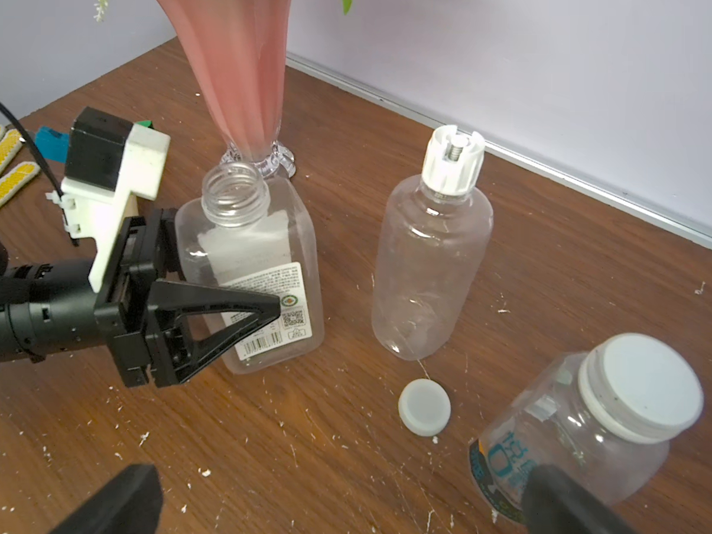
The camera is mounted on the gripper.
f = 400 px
**Question:** If the loose cap @ <424, 405> were stacked directly on top of the vase, which way would the loose cap @ <424, 405> have to shift sideways in the image: left or right?
**Answer:** left

**Question:** To put a marker next to the slim capped bottle @ <433, 258> on the side farthest from the vase, should it go on the right or left of the slim capped bottle @ <433, 258> in the photo?
**Answer:** right

**Question:** After a horizontal flip of the image, would the loose cap @ <424, 405> sit on the right side of the open-necked square bottle @ <254, 246>?
**Answer:** no

